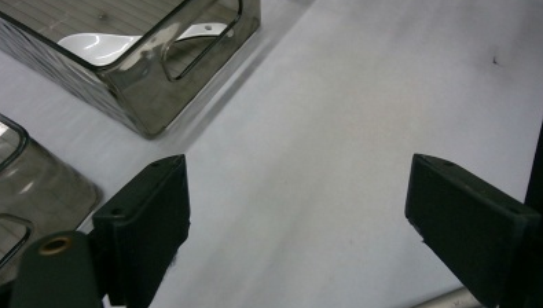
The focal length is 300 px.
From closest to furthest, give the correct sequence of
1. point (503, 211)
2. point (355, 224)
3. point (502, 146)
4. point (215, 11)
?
point (503, 211)
point (355, 224)
point (502, 146)
point (215, 11)

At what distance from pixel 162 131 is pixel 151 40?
0.238ft

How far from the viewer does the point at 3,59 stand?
0.25 meters

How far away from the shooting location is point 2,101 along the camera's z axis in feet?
0.77

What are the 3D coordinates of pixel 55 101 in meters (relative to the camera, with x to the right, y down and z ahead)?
(-0.170, -0.042, 0.235)

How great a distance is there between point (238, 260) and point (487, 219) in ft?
0.47

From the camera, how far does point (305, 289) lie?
175mm

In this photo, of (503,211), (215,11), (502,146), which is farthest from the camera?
(215,11)

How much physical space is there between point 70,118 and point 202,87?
0.337 feet

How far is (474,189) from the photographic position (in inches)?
2.89

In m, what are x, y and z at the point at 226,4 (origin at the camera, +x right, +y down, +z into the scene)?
(-0.042, -0.140, 0.277)

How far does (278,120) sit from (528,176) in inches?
7.18

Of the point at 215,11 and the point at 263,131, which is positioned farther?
the point at 215,11

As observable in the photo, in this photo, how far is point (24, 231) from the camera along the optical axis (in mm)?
183

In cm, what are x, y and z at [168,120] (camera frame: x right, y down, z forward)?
(-7.5, -2.5, 21.7)

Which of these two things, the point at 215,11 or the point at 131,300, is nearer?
the point at 131,300

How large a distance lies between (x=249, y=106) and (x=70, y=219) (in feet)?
0.45

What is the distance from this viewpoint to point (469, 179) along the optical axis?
0.08 meters

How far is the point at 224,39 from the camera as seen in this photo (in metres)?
0.23

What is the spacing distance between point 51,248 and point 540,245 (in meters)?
0.10

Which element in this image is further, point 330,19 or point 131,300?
point 330,19

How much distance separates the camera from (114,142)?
0.717 ft

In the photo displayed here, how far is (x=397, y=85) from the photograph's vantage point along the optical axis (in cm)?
24.2
